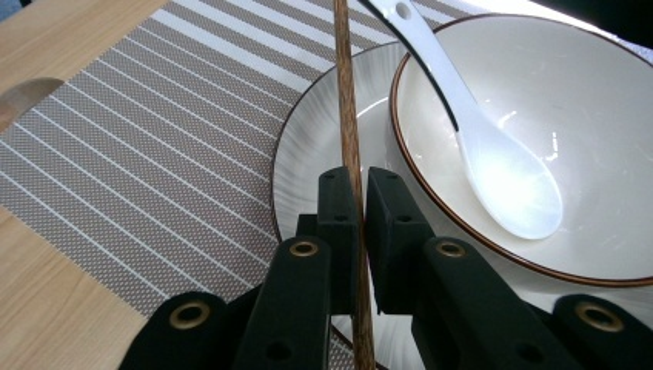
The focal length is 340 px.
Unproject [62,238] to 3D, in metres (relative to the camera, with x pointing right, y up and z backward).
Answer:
(-0.136, -0.027, -0.171)

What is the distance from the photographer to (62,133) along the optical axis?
0.20m

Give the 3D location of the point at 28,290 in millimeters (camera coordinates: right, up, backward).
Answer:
(-144, -51, -160)

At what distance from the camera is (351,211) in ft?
0.27

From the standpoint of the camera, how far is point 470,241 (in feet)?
0.33

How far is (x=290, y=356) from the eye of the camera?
4.8 cm

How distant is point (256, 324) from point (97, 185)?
177 mm

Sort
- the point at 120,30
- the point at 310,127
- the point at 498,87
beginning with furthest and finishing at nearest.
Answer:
the point at 120,30 > the point at 310,127 > the point at 498,87

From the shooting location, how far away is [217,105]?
20.9 cm

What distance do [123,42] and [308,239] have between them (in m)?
0.24

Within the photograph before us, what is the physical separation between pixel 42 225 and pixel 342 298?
7.08 inches

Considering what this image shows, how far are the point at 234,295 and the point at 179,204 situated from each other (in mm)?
59

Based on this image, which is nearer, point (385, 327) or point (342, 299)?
point (342, 299)

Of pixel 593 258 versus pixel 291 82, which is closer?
pixel 593 258

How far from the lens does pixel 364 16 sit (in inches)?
9.75

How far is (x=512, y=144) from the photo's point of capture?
0.15m

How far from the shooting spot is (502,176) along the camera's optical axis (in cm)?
14.9

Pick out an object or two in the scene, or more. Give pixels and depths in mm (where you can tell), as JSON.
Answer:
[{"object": "white bowl", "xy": [586, 116], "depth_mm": 143}, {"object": "thin brown wooden chopstick", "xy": [348, 116]}, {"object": "white plate", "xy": [308, 145], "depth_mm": 176}, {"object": "spoon", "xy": [493, 154], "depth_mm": 148}]
